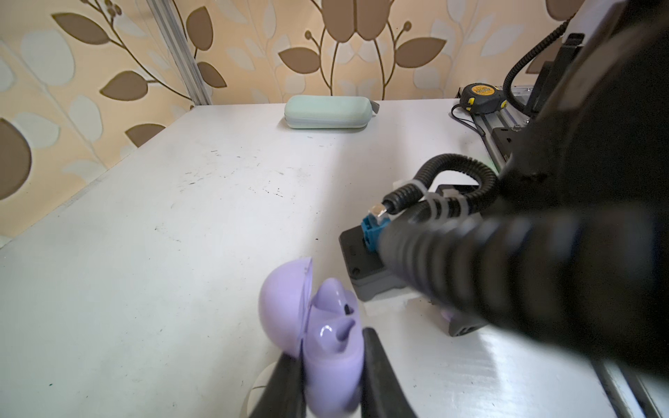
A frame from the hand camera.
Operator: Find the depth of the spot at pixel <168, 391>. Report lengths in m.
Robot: 0.195
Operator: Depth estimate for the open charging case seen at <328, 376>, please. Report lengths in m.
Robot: 0.069
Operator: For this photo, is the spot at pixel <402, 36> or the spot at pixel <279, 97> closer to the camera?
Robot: spot at pixel <402, 36>
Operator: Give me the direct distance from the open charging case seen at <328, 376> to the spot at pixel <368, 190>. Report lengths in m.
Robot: 0.289
